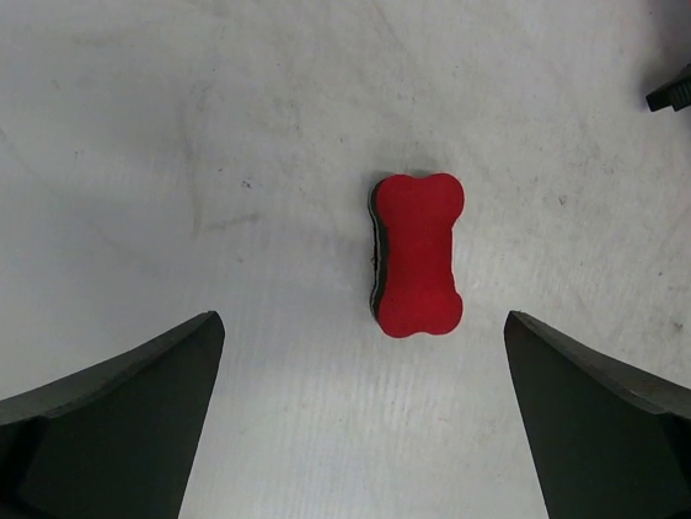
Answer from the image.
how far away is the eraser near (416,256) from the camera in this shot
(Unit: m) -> 0.209
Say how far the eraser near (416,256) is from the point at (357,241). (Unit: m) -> 0.030
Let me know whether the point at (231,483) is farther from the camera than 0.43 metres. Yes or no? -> No.
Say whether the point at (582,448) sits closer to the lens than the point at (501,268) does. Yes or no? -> Yes.
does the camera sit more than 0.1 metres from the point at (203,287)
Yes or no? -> Yes.
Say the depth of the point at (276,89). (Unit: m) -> 0.211
